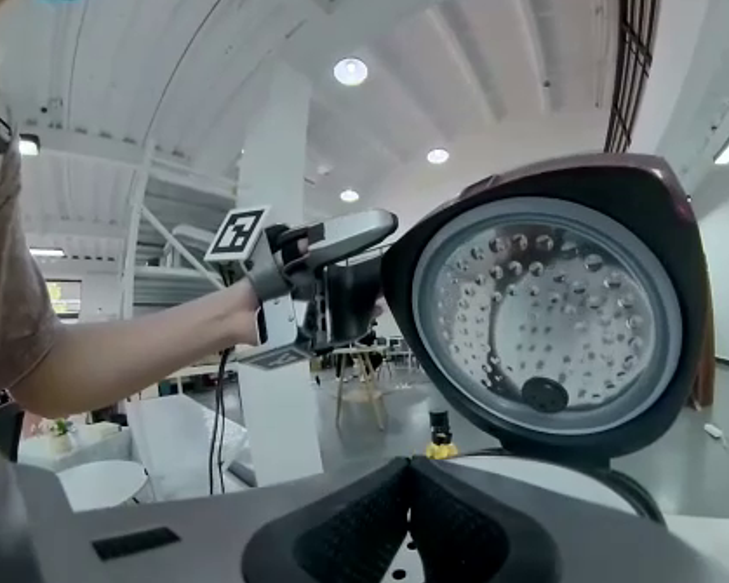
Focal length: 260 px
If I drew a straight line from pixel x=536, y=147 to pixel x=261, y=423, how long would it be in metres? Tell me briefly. Taking depth into account, pixel x=536, y=147 and pixel x=261, y=423 are 7.70 m apart.
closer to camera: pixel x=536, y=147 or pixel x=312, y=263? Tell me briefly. Between pixel x=536, y=147 and pixel x=312, y=263, the one that comes first in depth is pixel x=312, y=263.
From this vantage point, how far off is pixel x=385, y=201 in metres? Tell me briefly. The distance between the lens and pixel x=385, y=201 is 8.01 m.
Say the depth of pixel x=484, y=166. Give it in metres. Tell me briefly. The range from the camera to pixel x=484, y=166 is 6.31 m.
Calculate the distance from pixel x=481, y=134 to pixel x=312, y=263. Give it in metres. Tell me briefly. From pixel x=481, y=134 to pixel x=312, y=263 it is 8.00 m.
